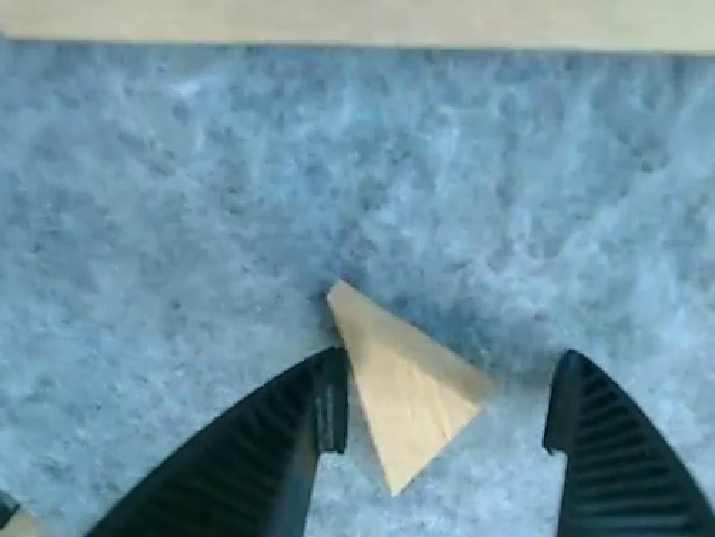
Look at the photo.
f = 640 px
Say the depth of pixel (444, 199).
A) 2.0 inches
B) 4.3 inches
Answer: B
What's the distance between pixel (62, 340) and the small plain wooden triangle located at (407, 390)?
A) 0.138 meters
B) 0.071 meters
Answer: B
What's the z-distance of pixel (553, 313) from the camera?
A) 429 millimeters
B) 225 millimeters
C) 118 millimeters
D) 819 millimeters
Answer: C
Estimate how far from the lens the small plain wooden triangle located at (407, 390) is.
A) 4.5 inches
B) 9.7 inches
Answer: A
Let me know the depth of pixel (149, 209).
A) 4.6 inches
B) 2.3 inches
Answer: A
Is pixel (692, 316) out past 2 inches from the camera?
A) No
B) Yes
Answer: B
